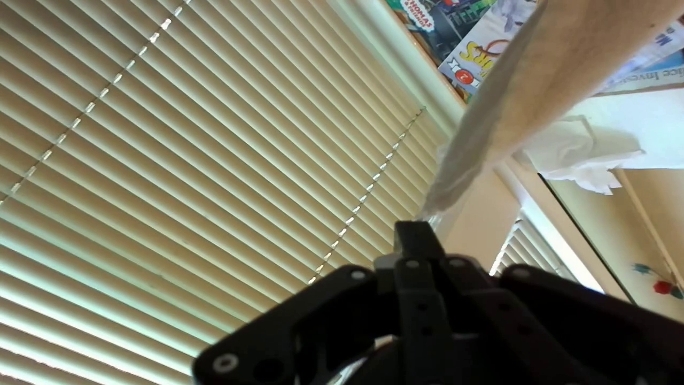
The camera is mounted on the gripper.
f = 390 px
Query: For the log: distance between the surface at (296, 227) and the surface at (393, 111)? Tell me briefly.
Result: Around 21.7 cm, point to point.
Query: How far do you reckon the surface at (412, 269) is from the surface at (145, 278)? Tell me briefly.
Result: It comes to 37.5 cm.
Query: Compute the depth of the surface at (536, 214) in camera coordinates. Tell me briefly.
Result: Depth: 70.0 cm.
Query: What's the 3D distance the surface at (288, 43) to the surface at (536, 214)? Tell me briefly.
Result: approx 51.8 cm
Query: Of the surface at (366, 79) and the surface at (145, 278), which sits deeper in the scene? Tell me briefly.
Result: The surface at (366, 79), I'd say.
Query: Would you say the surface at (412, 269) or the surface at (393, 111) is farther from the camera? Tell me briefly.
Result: The surface at (393, 111) is further away.
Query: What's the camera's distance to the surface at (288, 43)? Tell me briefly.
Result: That's 46.8 cm.
